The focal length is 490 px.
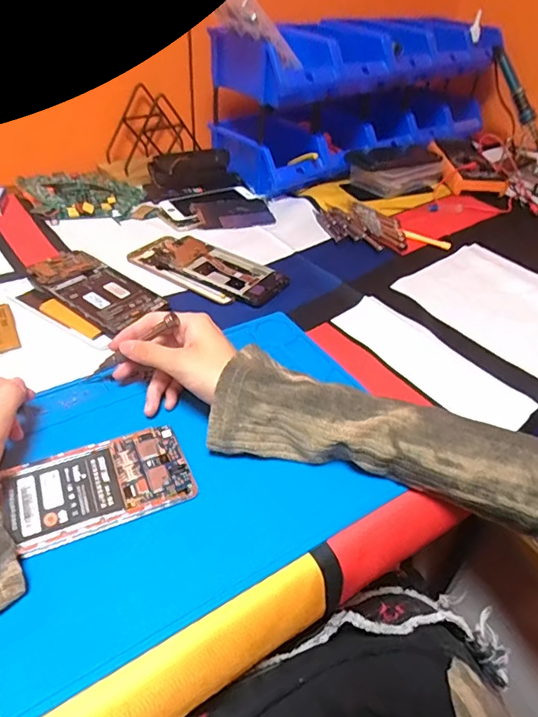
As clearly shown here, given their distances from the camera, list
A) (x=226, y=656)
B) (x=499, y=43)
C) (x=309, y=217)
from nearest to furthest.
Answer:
(x=226, y=656)
(x=309, y=217)
(x=499, y=43)

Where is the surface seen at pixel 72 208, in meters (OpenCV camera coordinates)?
(-0.262, -0.200, 0.653)

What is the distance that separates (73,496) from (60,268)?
28.8 cm

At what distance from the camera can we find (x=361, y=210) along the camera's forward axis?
2.345 ft

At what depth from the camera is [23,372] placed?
425mm

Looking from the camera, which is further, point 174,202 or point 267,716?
point 174,202

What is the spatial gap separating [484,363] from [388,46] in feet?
1.776

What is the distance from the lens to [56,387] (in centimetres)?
41.4

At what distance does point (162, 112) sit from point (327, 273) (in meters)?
0.437

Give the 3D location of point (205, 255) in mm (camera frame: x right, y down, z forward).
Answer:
(-75, -123, 584)

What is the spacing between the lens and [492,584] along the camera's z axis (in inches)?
40.34

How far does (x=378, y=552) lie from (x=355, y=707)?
91mm

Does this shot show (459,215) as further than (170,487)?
Yes

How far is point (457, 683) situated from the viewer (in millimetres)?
329

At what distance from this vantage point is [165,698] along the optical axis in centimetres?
27.8

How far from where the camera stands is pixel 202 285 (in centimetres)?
53.7

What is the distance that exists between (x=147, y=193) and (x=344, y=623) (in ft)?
2.031

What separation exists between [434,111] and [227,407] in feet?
2.779

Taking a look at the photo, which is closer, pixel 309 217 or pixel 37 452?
pixel 37 452

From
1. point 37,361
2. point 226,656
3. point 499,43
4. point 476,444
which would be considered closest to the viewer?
point 226,656

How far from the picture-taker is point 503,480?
0.324 meters

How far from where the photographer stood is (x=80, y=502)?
1.085 ft

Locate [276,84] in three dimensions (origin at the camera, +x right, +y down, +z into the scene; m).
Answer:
(0.010, -0.360, 0.643)
